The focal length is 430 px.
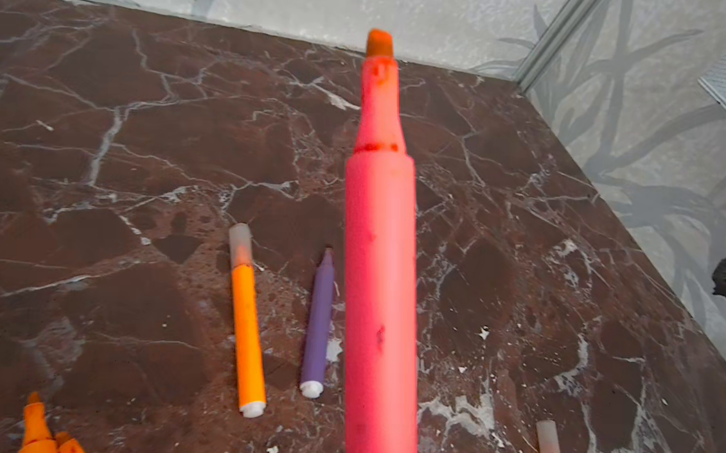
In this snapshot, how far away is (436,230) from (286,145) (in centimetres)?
17.1

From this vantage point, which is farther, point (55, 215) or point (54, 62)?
point (54, 62)

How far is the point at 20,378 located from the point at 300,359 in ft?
0.503

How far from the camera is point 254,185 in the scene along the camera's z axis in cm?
38.2

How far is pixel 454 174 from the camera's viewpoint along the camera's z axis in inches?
20.93

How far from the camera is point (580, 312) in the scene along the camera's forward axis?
1.572 feet

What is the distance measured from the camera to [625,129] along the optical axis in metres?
0.725

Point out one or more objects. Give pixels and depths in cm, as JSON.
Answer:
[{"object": "red-pink pen", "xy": [380, 303], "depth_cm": 8.4}]

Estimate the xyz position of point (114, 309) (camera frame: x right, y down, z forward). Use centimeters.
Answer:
(-15.3, 4.9, 27.2)

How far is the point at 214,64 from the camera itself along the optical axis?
454 mm

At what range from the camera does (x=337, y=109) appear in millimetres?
501

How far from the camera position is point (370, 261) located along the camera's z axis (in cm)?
8.5

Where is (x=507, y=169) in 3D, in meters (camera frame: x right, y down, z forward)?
(0.204, -0.073, 0.600)

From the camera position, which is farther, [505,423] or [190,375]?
[505,423]

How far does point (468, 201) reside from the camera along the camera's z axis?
0.512m

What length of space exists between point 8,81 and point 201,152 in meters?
0.137

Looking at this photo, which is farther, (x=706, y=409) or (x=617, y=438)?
(x=706, y=409)

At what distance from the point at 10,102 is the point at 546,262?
1.702ft
